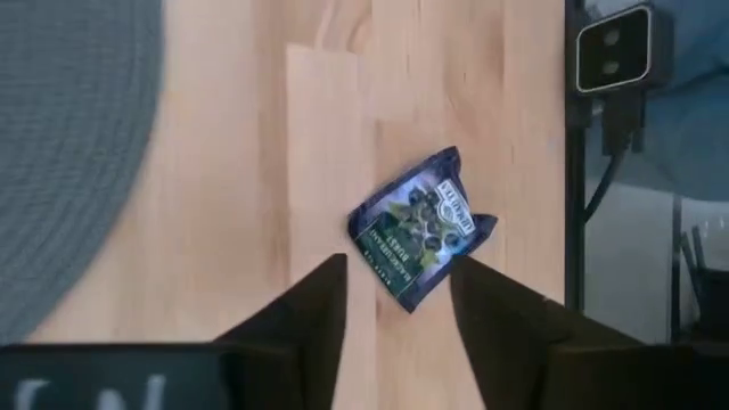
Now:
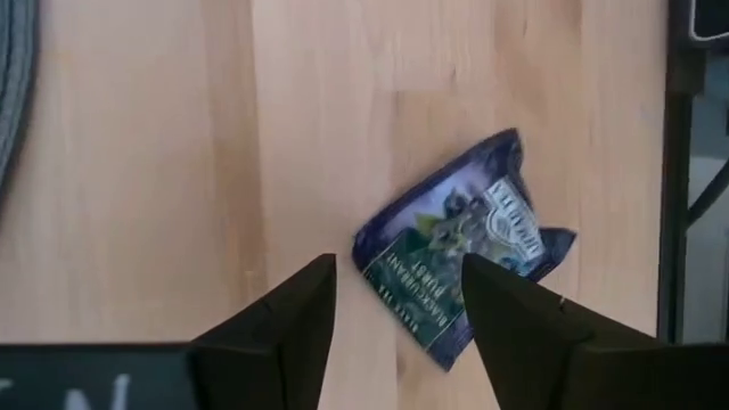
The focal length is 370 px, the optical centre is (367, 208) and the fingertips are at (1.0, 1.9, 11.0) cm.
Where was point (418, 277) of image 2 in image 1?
[391, 246]
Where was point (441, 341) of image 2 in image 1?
[406, 292]
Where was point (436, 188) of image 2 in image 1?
[403, 185]
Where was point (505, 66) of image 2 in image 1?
[451, 103]
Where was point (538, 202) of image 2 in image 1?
[470, 196]
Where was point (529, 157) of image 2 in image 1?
[465, 166]
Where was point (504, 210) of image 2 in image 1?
[448, 200]
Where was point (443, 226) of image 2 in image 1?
[408, 211]
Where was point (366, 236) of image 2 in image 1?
[356, 217]
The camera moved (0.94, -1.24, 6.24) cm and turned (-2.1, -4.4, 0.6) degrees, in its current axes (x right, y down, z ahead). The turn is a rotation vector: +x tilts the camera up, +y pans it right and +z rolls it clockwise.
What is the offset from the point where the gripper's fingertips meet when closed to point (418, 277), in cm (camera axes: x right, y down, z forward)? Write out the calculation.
Same point in image 1: (391, 246)
Lens distortion: small
Without the rotation = (391, 246) rotated by (2.1, 4.4, -0.6) degrees = (420, 232)
Parallax in y = 232 - 277 = -45 px
Pixels from centre = 232 - 208 = 24 px
Depth = (focal length * move down - pixels from centre * move ahead) / parallax = (370 * (-1.24) - 24 * 6.24) / (-45) = (-458.8 - 149.76) / (-45) = -608.56 / (-45) = 13.5 cm
Right of the camera = (x - centre x) * depth / focal length = (418 - 367) * 13.5 / 370 = 1.9 cm
Down from the camera = (y - centre y) * depth / focal length = (277 - 208) * 13.5 / 370 = 2.5 cm
Offset = (right, down, depth) - fingertips = (1.9, 2.5, 13.5) - (1.0, 1.9, 11.0) = (0.9, 0.6, 2.5) cm
Between the fingers? no
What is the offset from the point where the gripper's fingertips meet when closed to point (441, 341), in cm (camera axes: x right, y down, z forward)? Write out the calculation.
Same point in image 1: (406, 292)
Lens distortion: small
Without the rotation = (406, 292) rotated by (2.1, 4.4, -0.6) degrees = (435, 278)
Parallax in y = 278 - 341 = -63 px
Pixels from centre = 278 - 208 = 70 px
Depth = (focal length * move down - pixels from centre * move ahead) / parallax = (370 * (-1.24) - 70 * 6.24) / (-63) = (-458.8 - 436.8) / (-63) = -895.6 / (-63) = 14.2 cm
Right of the camera = (x - centre x) * depth / focal length = (441 - 367) * 14.2 / 370 = 2.8 cm
Down from the camera = (y - centre y) * depth / focal length = (341 - 208) * 14.2 / 370 = 5.1 cm
Offset = (right, down, depth) - fingertips = (2.8, 5.1, 14.2) - (1.0, 1.9, 11.0) = (1.8, 3.2, 3.2) cm
Between the fingers? no
